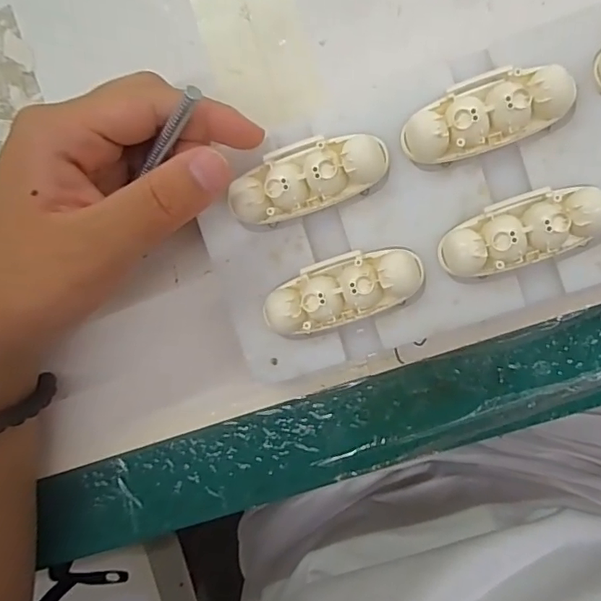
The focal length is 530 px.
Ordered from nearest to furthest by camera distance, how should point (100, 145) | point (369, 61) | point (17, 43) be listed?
point (100, 145), point (369, 61), point (17, 43)

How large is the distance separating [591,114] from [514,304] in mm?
77

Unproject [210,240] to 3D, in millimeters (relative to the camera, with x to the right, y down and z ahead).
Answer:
(-35, -25, 226)

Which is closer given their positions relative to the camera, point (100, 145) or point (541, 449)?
point (100, 145)

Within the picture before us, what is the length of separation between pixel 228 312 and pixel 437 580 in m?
0.15

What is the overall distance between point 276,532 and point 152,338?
220 millimetres

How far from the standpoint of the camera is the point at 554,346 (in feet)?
0.71

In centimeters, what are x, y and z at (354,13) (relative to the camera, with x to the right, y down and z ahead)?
(2.5, -12.3, 22.5)

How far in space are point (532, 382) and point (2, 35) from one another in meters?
0.29

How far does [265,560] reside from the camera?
40.5 centimetres

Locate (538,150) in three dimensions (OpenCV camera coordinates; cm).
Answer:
(9.2, -5.8, 19.3)

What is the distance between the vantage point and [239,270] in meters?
0.23

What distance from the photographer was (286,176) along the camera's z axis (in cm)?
20.3

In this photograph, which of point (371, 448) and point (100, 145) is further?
point (371, 448)

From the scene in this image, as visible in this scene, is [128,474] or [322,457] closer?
[322,457]

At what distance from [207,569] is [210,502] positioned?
417 millimetres

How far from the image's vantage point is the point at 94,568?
1.837 feet

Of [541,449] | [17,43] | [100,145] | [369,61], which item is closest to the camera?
[100,145]

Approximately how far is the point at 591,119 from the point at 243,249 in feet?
0.48

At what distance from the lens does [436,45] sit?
0.22m

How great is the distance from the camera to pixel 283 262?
0.725 feet

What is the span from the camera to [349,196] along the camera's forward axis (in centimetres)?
21.2

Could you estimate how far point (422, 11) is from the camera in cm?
21.8
